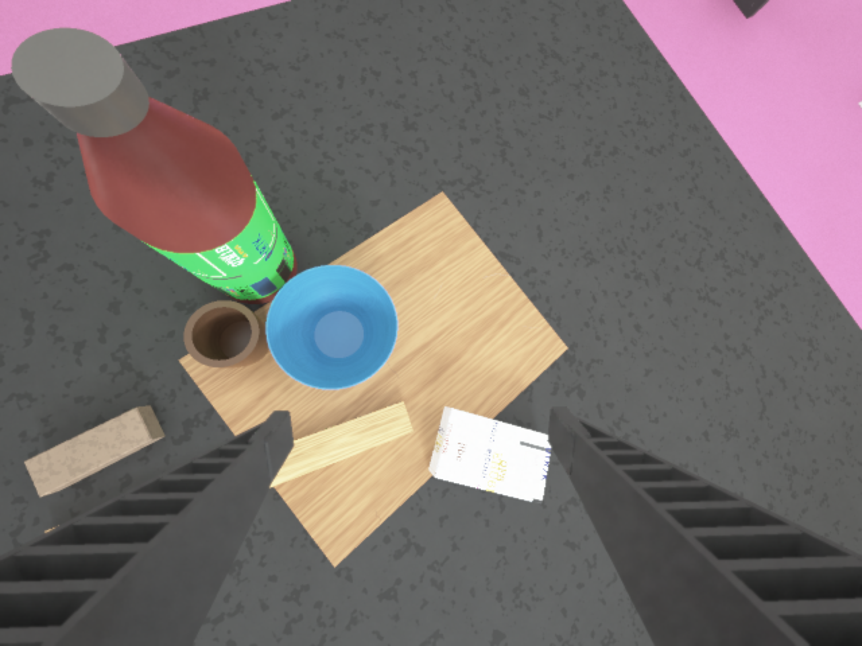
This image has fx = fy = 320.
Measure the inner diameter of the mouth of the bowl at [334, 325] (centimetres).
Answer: 9.0 cm.
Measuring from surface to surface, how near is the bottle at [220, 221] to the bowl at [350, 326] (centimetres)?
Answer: 1.3 cm.
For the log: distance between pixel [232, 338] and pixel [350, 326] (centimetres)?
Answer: 9.4 cm.
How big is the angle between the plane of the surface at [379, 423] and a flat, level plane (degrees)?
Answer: 0 deg.
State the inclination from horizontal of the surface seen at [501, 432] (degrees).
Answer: 0 deg.
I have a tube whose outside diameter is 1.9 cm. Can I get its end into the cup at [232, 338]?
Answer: Yep.
